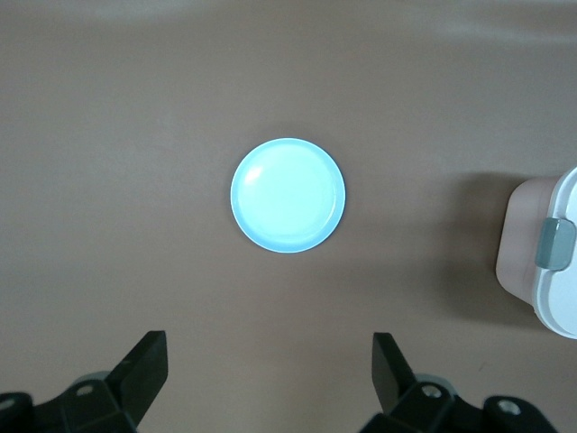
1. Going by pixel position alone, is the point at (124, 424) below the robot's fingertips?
Yes.
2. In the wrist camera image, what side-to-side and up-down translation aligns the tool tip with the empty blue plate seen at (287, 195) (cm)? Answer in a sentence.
Move 0.3 cm right and 6.7 cm up.
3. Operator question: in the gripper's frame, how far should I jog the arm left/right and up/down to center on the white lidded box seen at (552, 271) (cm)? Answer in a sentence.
It's 34.2 cm right and 2.8 cm down.
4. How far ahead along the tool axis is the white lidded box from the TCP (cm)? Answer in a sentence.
The white lidded box is 27.5 cm ahead.
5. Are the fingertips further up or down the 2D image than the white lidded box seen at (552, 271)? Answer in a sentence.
In the 2D image, the fingertips appear further down.
